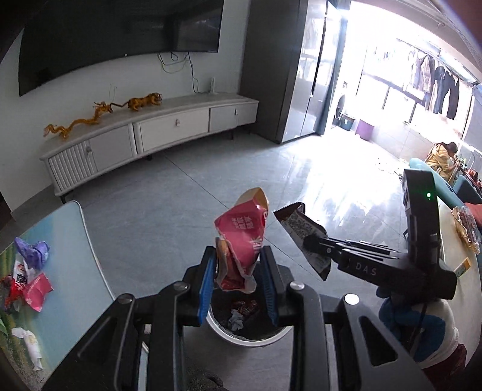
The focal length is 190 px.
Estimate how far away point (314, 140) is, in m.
2.037
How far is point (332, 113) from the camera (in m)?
2.082
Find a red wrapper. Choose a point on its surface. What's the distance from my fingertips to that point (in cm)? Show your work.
Where the fingertips would meet: at (238, 250), depth ≈ 13.1 cm
Red wrapper: at (241, 238), depth ≈ 11.7 cm
Ahead = object depth - fingertip depth = 11.7 - 13.1 = -1.4 cm
Right of the fingertips ≈ 0.2 cm
Down from the fingertips ≈ -1.2 cm
Distance = sqrt(ahead^2 + right^2 + down^2) = sqrt((-1.4)^2 + 0.2^2 + (-1.2)^2) = 1.9 cm
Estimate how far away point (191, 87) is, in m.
1.319
